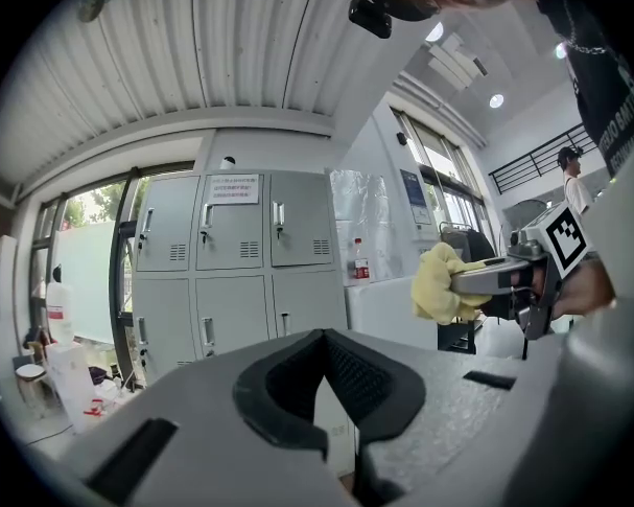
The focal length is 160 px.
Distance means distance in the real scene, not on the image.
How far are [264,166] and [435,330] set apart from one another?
5.381 ft

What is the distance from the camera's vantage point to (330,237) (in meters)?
0.69

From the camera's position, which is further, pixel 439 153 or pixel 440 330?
pixel 439 153

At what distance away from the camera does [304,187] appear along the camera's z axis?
2.310 ft

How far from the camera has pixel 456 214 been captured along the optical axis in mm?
2428

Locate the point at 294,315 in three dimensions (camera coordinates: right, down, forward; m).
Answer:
(-0.090, 0.241, 0.588)

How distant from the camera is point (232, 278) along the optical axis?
552 mm

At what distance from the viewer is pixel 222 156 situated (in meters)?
1.09

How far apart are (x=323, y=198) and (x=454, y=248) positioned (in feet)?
5.66

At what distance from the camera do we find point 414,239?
1443mm

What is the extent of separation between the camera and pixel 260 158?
117.3cm

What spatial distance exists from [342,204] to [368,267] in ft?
1.21

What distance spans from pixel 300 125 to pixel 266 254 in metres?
1.39

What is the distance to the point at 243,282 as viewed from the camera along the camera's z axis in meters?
0.56

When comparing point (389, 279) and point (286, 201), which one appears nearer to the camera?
point (286, 201)

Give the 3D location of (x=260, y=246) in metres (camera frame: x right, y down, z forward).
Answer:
(-0.223, -0.029, 0.604)

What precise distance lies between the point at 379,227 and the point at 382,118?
7.295 feet

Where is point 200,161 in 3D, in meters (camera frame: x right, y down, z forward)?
(-0.955, -0.748, 1.005)

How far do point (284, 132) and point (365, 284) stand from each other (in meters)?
1.55

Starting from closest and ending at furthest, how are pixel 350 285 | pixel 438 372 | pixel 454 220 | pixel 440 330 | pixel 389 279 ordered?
pixel 438 372 < pixel 350 285 < pixel 389 279 < pixel 440 330 < pixel 454 220

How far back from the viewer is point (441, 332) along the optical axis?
1.09 m

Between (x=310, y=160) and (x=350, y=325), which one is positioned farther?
(x=310, y=160)

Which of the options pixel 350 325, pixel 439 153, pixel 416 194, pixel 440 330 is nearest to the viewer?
pixel 350 325
